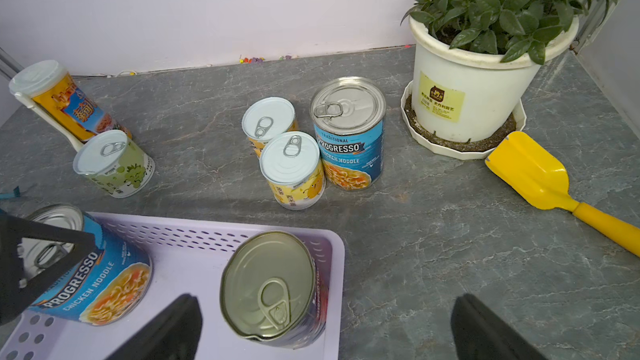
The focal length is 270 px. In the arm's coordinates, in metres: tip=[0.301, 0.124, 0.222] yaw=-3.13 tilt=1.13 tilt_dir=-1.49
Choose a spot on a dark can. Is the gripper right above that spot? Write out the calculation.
Dark can: at (274, 290)
Where the gripper would land: (354, 356)
Error right in the image ≈ -0.052 m
Error up in the image ≈ 0.031 m
Image right, in the arm's axes = (cos(yaw), sin(yaw)) = (cos(-3.13), sin(-3.13)) = (-1.000, -0.012)
Image up, in the arm's axes = (-sin(yaw), cos(yaw)) = (0.012, -1.000)
Move = error right · image right + error up · image up = -0.052 · (-1.000, -0.012) + 0.031 · (0.012, -1.000) = (0.052, -0.030) m
Target = tip + move = (0.301, 0.124) + (0.052, -0.030) = (0.353, 0.094) m
Distance to move = √(0.052² + (-0.030)²) = 0.060 m
Lined up (within 0.02 m)? 0.060 ≥ 0.02, so no
